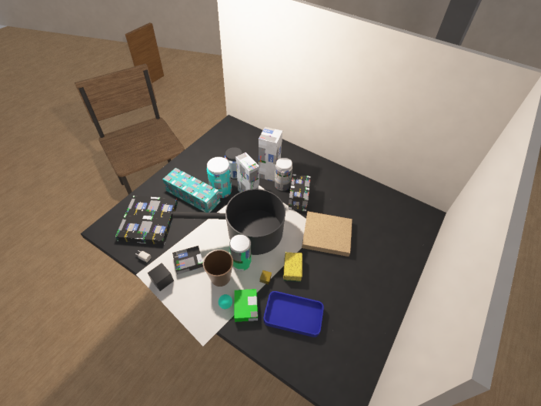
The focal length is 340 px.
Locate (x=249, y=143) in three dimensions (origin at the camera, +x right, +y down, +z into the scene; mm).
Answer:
(-93, -264, 1527)

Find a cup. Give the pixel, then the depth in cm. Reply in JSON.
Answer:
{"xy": [218, 266], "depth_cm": 112.0}

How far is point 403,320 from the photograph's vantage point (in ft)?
3.389

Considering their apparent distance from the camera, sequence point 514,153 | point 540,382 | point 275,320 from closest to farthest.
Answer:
point 514,153
point 275,320
point 540,382

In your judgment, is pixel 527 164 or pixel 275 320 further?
pixel 275 320

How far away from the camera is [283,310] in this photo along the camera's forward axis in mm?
1048

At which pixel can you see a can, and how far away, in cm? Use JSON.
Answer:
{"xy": [240, 252], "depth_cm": 103.8}

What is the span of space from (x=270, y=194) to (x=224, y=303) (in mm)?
398

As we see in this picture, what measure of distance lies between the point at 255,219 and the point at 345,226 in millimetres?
322

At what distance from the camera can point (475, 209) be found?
0.820 metres

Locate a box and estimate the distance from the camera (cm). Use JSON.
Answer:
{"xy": [245, 305], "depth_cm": 102.9}

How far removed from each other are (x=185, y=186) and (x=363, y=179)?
711mm

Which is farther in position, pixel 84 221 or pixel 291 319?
pixel 84 221

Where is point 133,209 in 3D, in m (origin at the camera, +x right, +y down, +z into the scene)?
(-0.494, 0.022, 1.243)

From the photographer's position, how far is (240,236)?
106.9 cm

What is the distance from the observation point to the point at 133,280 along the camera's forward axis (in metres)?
2.116

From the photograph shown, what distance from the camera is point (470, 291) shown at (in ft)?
1.803

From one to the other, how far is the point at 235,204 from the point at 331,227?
35.0 centimetres

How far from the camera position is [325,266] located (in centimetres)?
115.2

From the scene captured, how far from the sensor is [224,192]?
4.249 feet
